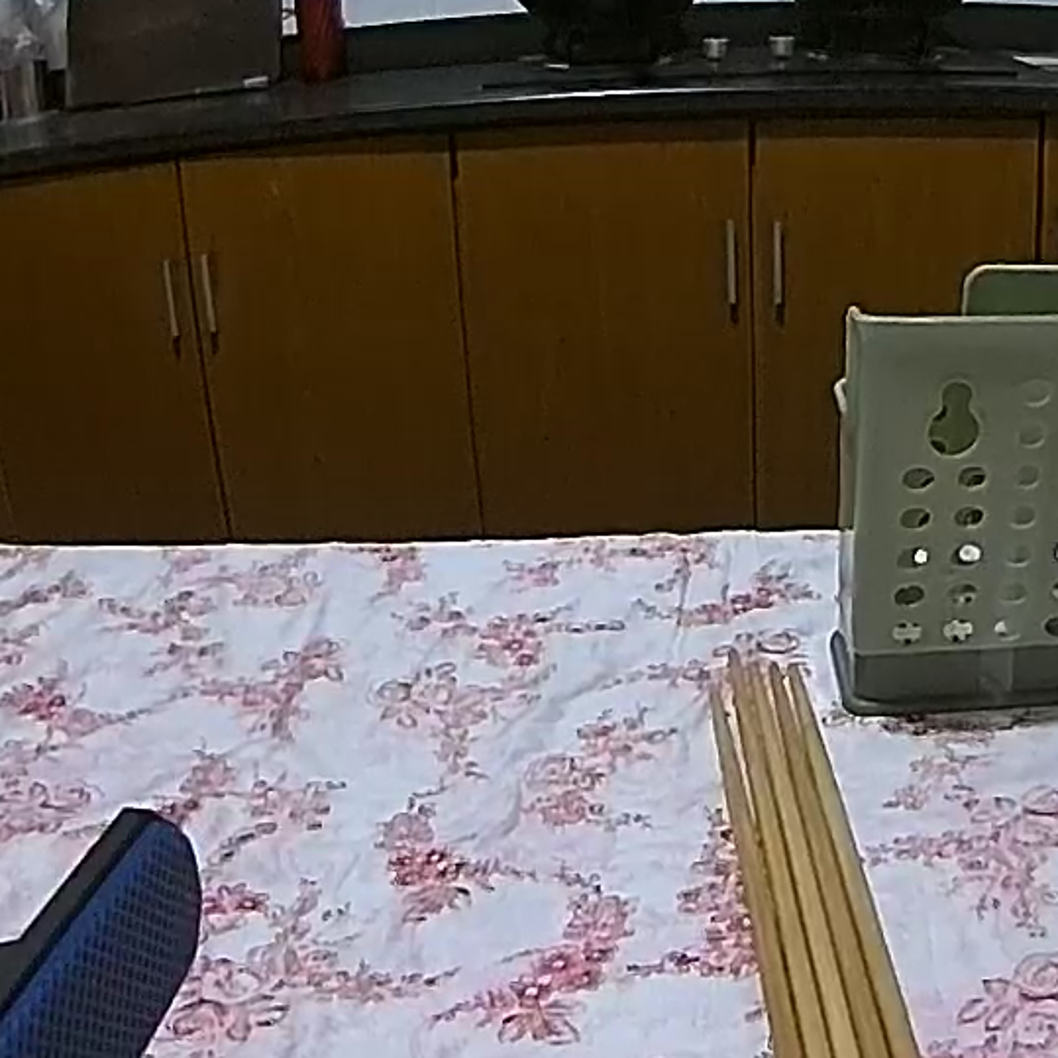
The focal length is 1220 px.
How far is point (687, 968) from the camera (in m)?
0.303
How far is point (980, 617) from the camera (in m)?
0.406
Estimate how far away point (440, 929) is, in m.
0.316
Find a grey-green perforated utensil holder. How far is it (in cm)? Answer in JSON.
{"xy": [1039, 442], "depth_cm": 37.9}
